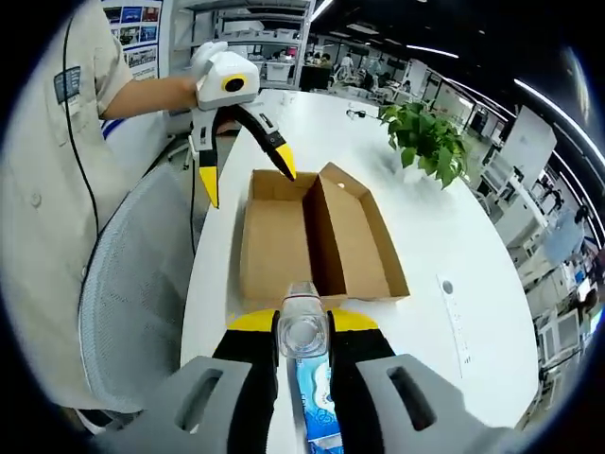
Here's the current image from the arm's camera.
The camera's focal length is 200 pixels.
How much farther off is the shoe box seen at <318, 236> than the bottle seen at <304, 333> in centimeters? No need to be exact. 32 cm
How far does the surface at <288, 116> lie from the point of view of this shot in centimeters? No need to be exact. 93 cm
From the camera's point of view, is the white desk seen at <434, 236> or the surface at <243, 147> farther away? The surface at <243, 147>
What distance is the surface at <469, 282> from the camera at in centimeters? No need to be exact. 42 cm
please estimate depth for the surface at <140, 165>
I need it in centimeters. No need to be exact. 147 cm
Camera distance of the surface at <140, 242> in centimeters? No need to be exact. 27 cm
